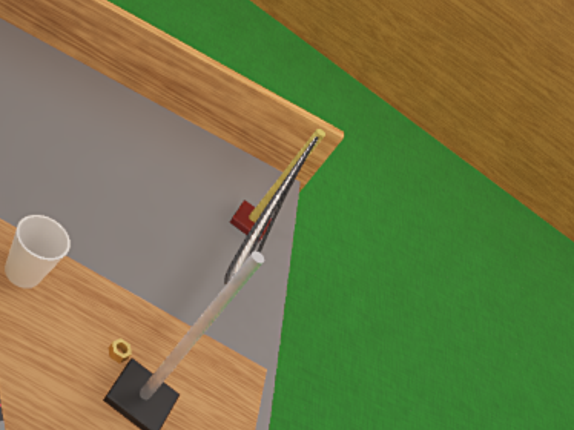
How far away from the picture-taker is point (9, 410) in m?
1.03

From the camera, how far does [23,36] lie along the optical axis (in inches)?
59.07

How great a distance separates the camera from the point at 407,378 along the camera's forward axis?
2.85 meters

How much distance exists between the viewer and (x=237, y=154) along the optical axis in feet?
5.29

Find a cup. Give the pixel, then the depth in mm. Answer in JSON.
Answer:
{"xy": [42, 243], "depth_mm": 1167}

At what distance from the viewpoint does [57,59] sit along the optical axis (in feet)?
4.95

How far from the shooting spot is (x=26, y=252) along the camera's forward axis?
1094mm
